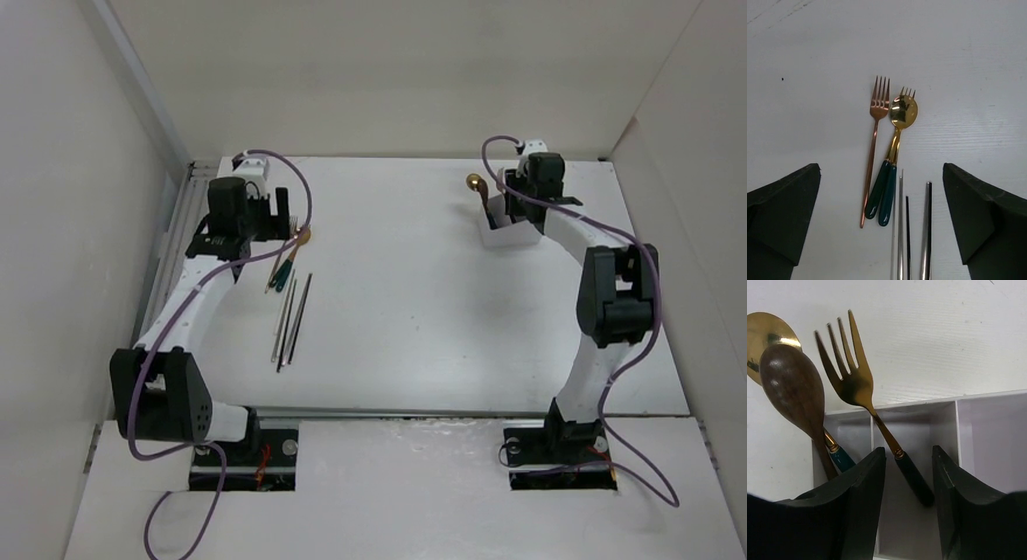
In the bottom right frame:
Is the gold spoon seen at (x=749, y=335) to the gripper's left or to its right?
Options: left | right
left
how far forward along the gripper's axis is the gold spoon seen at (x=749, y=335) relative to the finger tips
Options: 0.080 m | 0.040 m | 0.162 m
0.040 m
